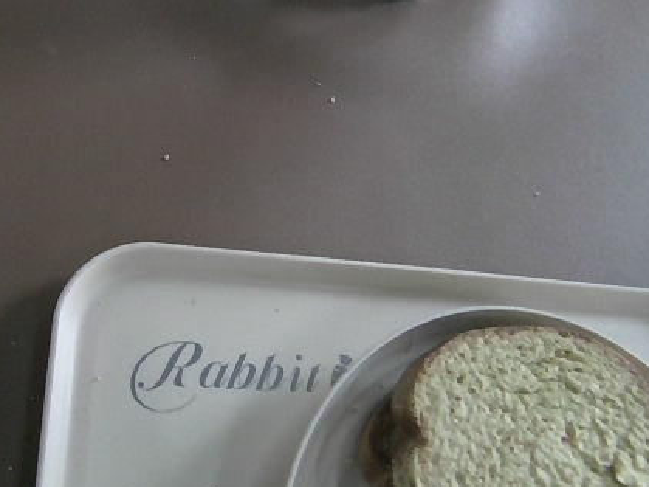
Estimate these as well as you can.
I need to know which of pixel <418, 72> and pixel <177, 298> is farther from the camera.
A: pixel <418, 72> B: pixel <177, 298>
A
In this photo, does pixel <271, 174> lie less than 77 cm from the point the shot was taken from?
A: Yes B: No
A
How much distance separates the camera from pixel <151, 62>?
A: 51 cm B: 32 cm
B
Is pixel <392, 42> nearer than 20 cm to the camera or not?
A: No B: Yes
A
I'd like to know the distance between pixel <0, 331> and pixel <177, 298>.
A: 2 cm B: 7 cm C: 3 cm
B
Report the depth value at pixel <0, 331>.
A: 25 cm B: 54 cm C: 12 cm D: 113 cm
A
